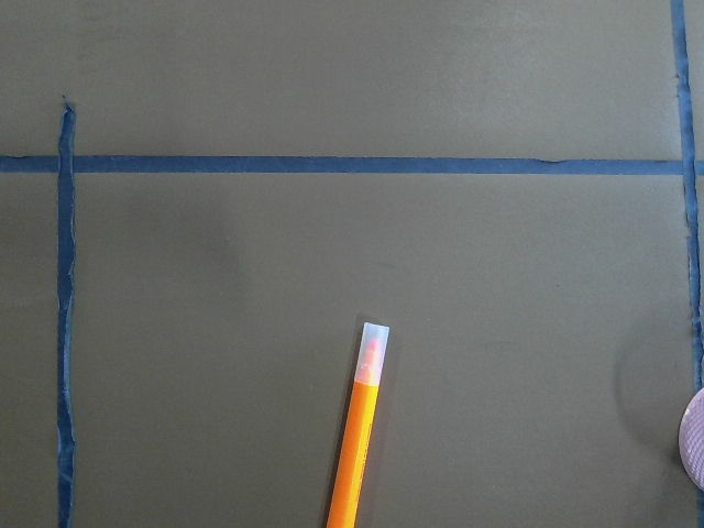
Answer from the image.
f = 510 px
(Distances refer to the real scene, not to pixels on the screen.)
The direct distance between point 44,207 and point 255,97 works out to 14 cm.
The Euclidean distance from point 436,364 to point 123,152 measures 23 cm.
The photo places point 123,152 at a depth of 30 cm.
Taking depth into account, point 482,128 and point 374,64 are 8 cm apart.
